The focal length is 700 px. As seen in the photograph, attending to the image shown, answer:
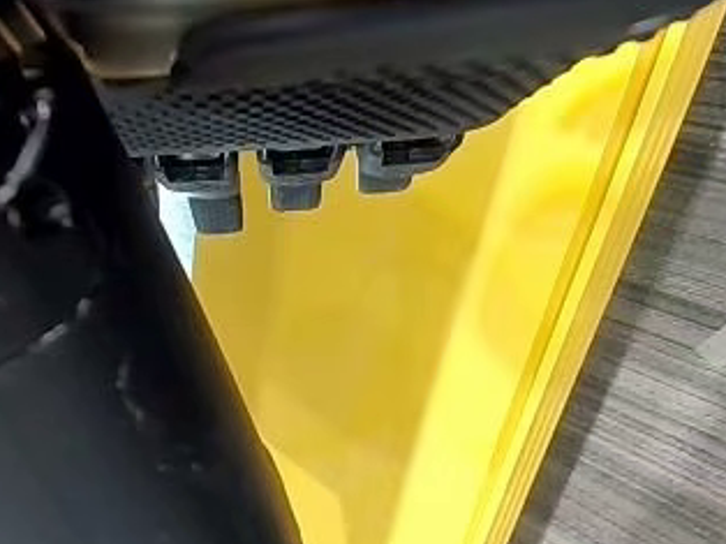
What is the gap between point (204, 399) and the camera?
65mm

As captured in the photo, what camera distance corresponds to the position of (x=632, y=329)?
0.725 m

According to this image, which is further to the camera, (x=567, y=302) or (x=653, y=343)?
(x=653, y=343)

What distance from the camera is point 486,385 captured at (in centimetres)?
50.8

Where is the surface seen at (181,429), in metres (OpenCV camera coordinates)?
(-0.017, 0.015, 0.063)

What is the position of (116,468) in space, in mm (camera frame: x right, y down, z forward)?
(-22, 17, 59)

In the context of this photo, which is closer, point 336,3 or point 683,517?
point 336,3

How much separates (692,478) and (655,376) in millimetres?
99

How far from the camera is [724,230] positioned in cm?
67.6

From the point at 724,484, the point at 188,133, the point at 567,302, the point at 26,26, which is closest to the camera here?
the point at 26,26

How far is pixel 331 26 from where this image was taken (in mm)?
59

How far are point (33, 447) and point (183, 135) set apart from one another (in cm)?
4.1

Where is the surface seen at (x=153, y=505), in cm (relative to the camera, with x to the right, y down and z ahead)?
(-2.0, 2.2, 6.2)

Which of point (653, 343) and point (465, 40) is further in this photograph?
point (653, 343)

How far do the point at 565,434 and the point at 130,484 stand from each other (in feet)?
2.503

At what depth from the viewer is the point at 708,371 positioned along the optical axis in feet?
2.252

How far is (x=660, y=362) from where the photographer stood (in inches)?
28.02

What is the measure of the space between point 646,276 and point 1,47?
0.723 m

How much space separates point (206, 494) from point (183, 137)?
4.1 cm

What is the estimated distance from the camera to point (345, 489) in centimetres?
60.4

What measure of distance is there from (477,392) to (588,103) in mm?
192

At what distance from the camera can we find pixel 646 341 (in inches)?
28.28

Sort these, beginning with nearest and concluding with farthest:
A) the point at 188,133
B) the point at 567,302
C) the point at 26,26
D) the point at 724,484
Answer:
1. the point at 26,26
2. the point at 188,133
3. the point at 567,302
4. the point at 724,484
